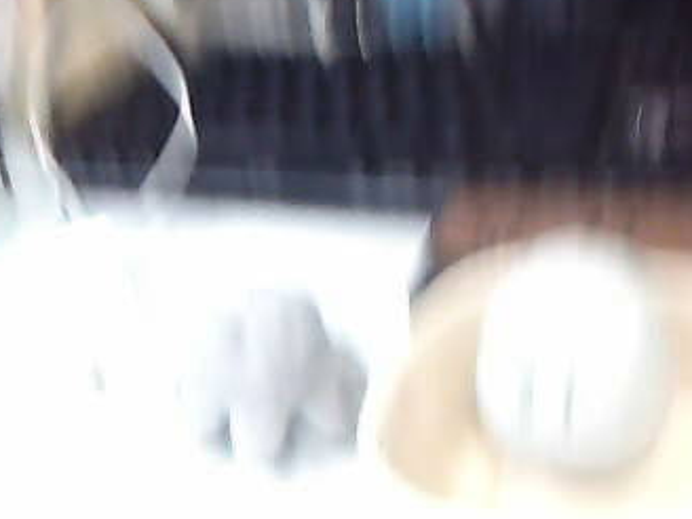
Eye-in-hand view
When you look at this photo, can you tell me which of the two, point (380, 410) or point (155, 163), is positioned farther away from the camera that took it? Point (155, 163).
Does the camera see point (34, 142) at a greater distance than point (237, 264)? (yes/no) Yes.
What's the depth to point (174, 51)? About 55.2 centimetres.
need distance point (380, 410) to point (237, 264) About 16.4 centimetres.
Depth estimate for point (98, 203), please. About 50.7 centimetres.
How far back from the lens is point (347, 28)? About 51.9 centimetres.
What distance is there between point (34, 142) and point (347, 28)? About 19.0 centimetres.
